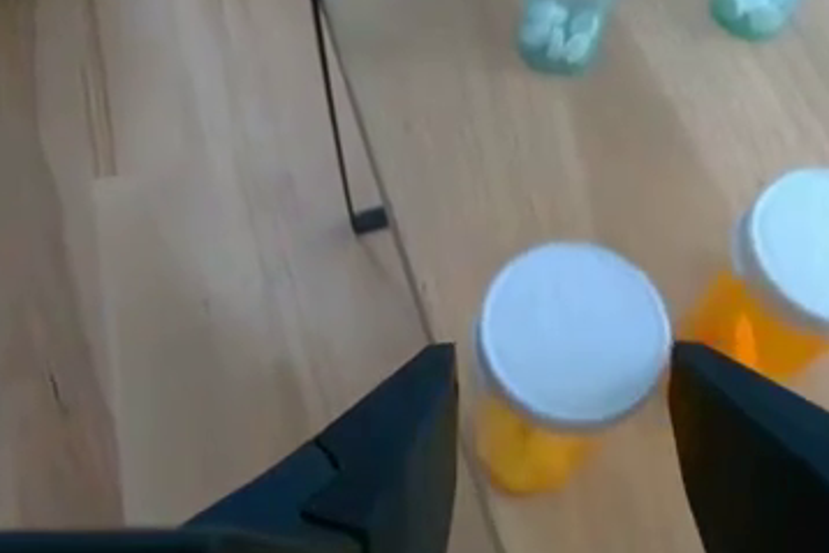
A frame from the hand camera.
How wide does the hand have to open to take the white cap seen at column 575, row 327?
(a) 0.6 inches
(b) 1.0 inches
b
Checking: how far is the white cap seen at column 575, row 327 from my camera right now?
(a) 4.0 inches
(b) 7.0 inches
a
